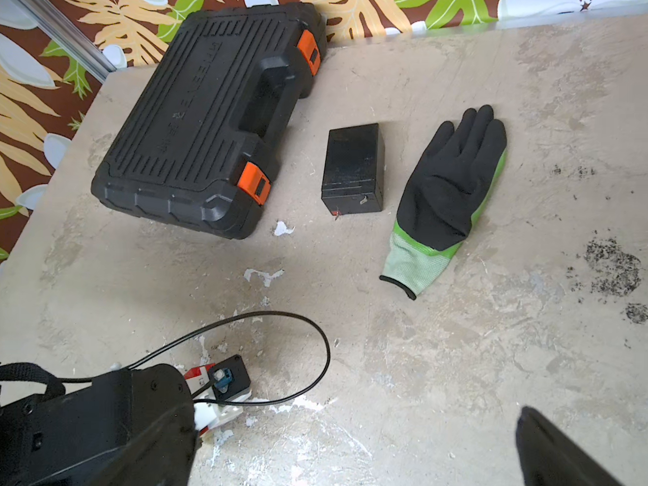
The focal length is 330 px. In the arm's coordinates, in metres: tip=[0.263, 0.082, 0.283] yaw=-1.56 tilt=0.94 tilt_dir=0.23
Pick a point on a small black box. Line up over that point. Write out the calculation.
Small black box: at (352, 182)
Spot straight below the gripper: (427, 415)
Offset right in the picture ≈ -0.063 m
Offset up in the picture ≈ 0.238 m
Picture right, in the arm's axes = (cos(yaw), sin(yaw)) = (cos(-1.56), sin(-1.56)) = (0.011, -1.000)
Picture up, in the arm's axes = (-sin(yaw), cos(yaw)) = (1.000, 0.011)
Move = offset right * picture right + offset up * picture up = -0.063 * (0.011, -1.000) + 0.238 * (1.000, 0.011) = (0.237, 0.066) m
New position = tip + move = (0.263, 0.082) + (0.237, 0.066) = (0.500, 0.148) m
Distance to move = sqrt(0.237^2 + 0.066^2) = 0.246 m
Lined up before moving (within 0.02 m)? 0.246 >= 0.02, so no
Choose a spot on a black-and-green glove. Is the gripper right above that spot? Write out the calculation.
Black-and-green glove: at (447, 189)
Spot straight below the gripper: (427, 415)
Offset right in the picture ≈ 0.045 m
Offset up in the picture ≈ 0.222 m
Picture right, in the arm's axes = (cos(yaw), sin(yaw)) = (cos(-1.56), sin(-1.56)) = (0.011, -1.000)
Picture up, in the arm's axes = (-sin(yaw), cos(yaw)) = (1.000, 0.011)
Move = offset right * picture right + offset up * picture up = 0.045 * (0.011, -1.000) + 0.222 * (1.000, 0.011) = (0.222, -0.043) m
New position = tip + move = (0.263, 0.082) + (0.222, -0.043) = (0.485, 0.039) m
Distance to move = sqrt(0.222^2 + (-0.043)^2) = 0.226 m
Lined up (within 0.02 m)? 0.226 >= 0.02, so no
